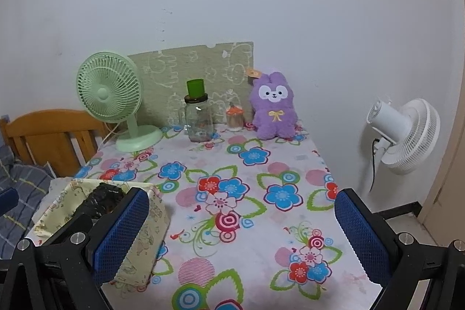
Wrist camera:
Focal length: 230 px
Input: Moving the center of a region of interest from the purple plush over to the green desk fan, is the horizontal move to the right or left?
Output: left
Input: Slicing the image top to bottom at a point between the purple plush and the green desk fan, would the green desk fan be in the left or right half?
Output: left
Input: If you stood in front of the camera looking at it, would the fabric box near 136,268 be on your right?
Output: yes
